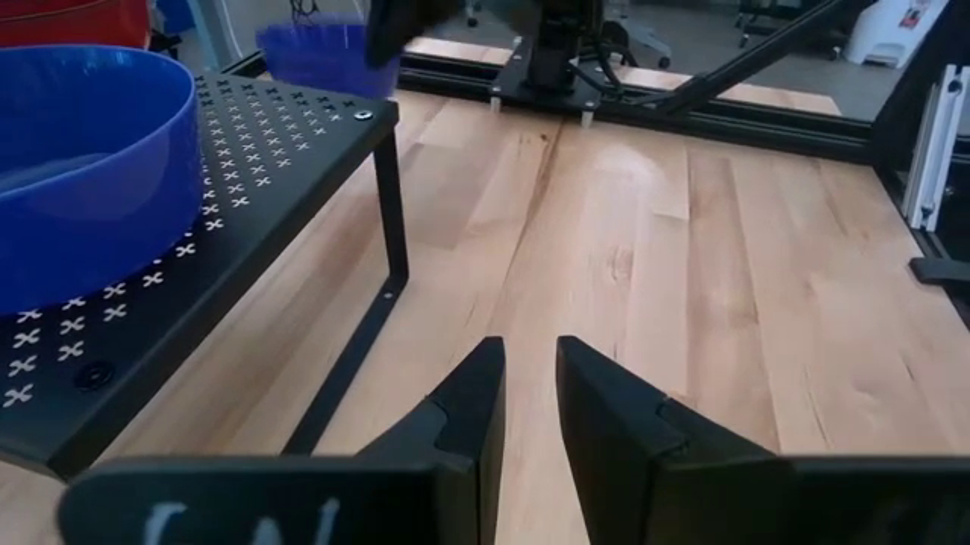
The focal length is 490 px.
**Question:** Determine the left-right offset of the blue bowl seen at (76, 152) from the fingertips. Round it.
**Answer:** 19 centimetres left.

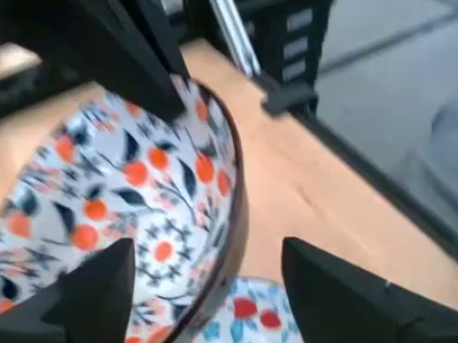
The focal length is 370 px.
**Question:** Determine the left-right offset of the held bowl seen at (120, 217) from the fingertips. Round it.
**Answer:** 4 centimetres left.

